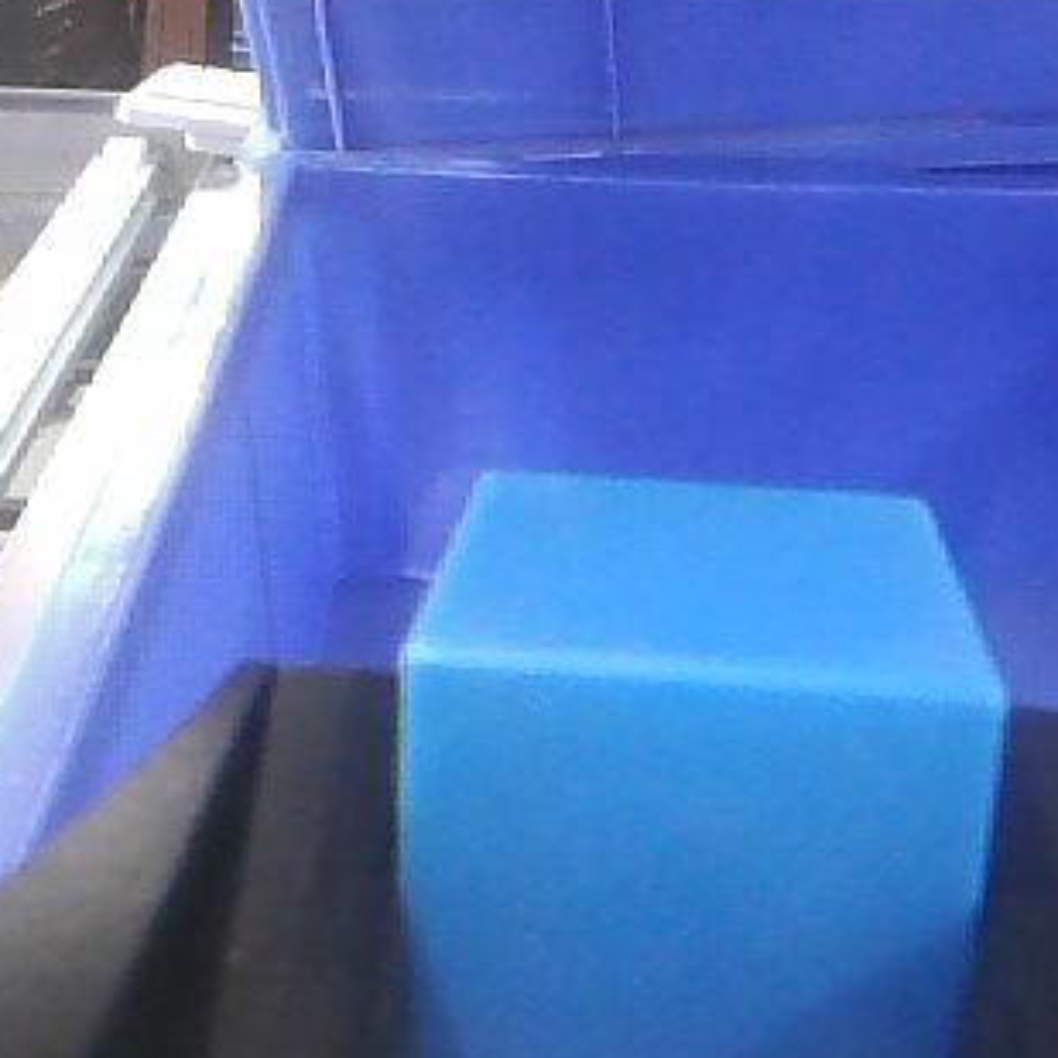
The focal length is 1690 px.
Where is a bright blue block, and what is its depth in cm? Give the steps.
Pixel: (700, 778)
Endpoints: (406, 813), (984, 846)
Span in the image = sqrt((984 - 406)^2 + (846 - 813)^2) = 579 px
True span: about 3.4 cm
Distance = focal length * true span / span in the image = 1690 * 3.4 / 579 = 9.9 cm
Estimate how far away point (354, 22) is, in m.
0.583
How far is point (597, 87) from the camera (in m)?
0.601
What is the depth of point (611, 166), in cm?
60.6
